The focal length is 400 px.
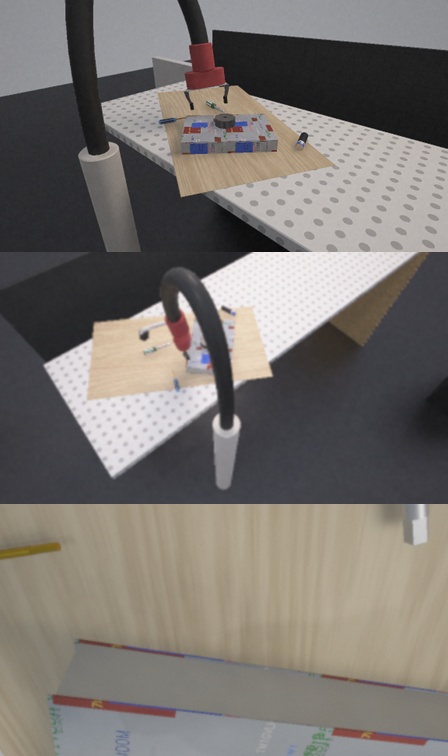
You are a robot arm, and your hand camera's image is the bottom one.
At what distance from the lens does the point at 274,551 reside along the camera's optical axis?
0.154 m

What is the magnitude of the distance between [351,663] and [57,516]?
0.138 meters

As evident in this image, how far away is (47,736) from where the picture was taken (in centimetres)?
22.7

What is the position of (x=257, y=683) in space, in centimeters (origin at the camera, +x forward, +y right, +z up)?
(18.2, 1.5, -2.5)

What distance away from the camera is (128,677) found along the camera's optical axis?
0.172m

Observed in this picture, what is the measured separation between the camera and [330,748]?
17.5cm

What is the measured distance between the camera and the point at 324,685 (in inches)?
7.46

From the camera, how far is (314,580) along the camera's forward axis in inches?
6.32

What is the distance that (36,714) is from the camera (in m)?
0.215

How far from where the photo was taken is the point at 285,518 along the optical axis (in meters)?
0.145

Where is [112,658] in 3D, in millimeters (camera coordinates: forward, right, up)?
(179, -48, -13)

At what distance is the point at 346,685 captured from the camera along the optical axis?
19.2 cm

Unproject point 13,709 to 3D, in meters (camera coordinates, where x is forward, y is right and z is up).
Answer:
(0.213, -0.106, -0.040)
